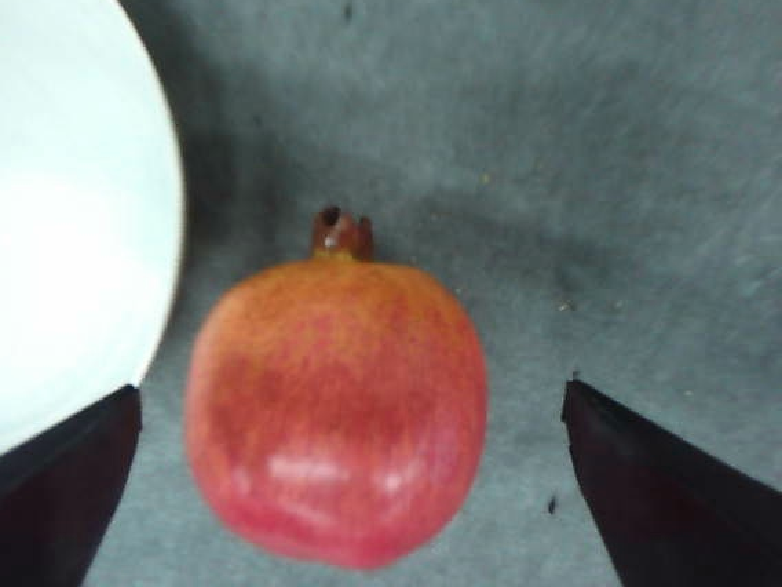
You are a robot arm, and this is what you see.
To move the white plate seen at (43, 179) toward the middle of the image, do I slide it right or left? Right
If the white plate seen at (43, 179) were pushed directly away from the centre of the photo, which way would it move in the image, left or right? Left
